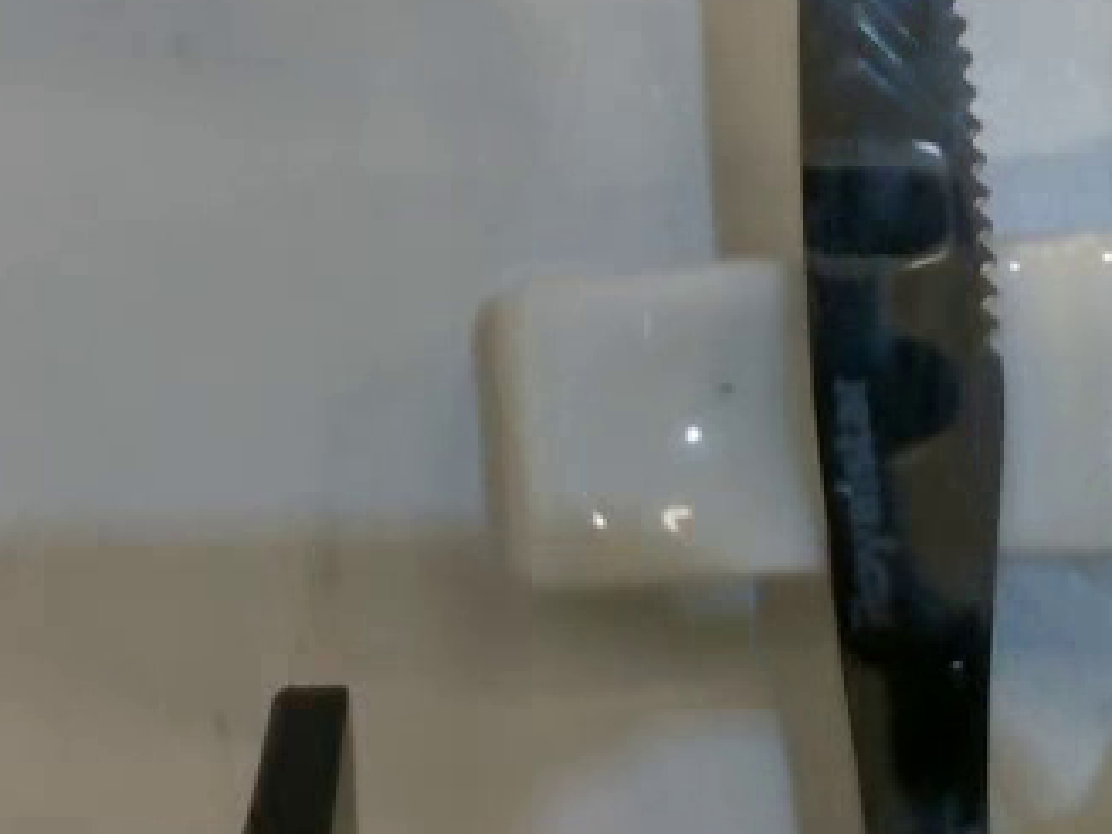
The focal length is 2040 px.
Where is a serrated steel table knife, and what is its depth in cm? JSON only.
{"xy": [910, 381], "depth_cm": 19.5}
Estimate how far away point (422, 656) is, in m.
0.218
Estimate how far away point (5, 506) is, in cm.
22.2
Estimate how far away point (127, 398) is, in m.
0.222
